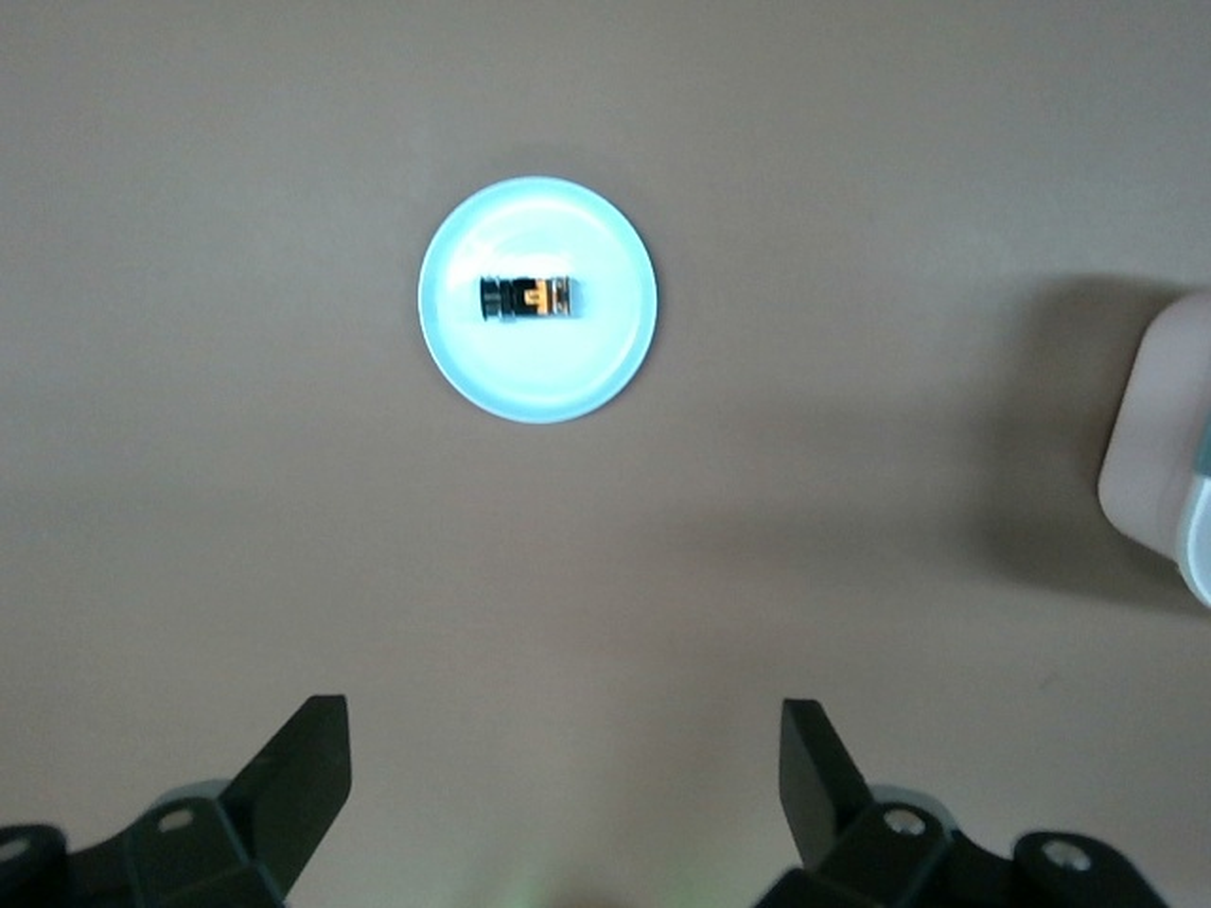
estimated width of the light blue plate (cm): 18.3
